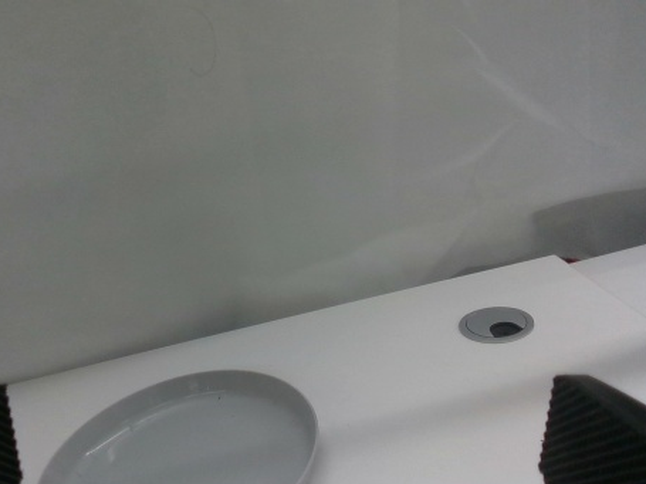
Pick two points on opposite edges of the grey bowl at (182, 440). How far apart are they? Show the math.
True span ≈ 18.1 cm
Opposite edges: (67, 440), (315, 440)
Span in the image = 315 - 67 = 248 px
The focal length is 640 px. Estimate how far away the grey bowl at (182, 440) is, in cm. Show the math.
Distance from the camera = focal length × true span / span in the image = 640 × 18.1 / 248 = 46.7 cm
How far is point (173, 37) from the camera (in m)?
0.538
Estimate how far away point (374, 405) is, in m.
0.456
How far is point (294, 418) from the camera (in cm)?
45.1
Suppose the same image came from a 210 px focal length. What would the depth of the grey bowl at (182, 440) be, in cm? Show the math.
Distance from the camera = focal length × true span / span in the image = 210 × 18.1 / 248 = 15.3 cm
